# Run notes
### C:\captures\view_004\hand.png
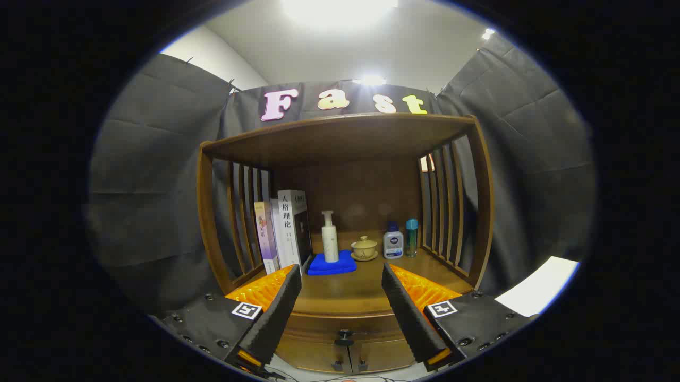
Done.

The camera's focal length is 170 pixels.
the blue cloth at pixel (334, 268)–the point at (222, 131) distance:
119.1 centimeters
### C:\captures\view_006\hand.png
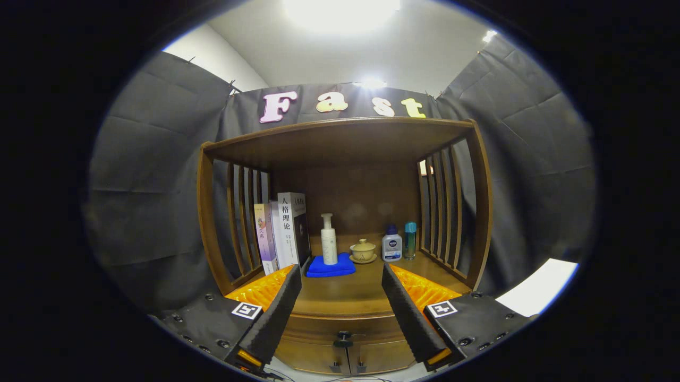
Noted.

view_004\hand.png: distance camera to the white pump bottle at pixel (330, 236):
48.4 centimeters
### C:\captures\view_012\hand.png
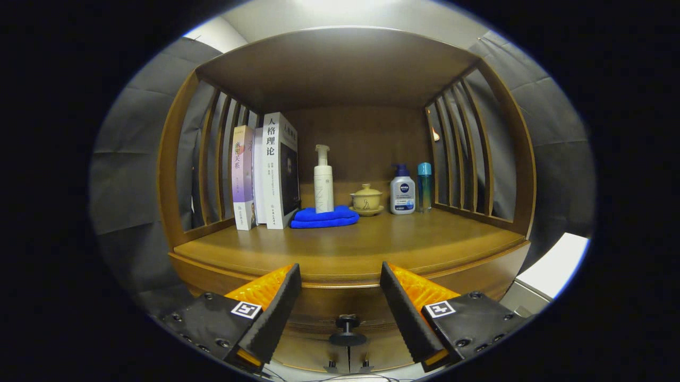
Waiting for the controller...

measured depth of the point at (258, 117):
44.3 centimeters
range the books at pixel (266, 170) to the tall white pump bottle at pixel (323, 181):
12.8 centimeters
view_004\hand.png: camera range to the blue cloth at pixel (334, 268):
43.2 centimeters
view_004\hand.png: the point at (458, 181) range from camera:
32.6 centimeters
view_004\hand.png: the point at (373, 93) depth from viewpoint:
129.9 centimeters
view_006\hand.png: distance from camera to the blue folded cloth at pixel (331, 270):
42.9 centimeters
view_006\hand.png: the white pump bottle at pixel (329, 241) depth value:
48.4 centimeters
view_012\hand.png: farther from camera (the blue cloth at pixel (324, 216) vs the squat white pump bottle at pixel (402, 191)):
the squat white pump bottle
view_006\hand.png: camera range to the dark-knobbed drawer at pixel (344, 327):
23.7 centimeters
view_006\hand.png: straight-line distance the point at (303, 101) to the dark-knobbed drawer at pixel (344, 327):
160.2 centimeters
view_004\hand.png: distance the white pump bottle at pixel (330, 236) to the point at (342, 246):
12.9 centimeters
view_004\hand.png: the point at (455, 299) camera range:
6.5 centimeters
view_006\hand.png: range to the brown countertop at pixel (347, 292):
33.8 centimeters
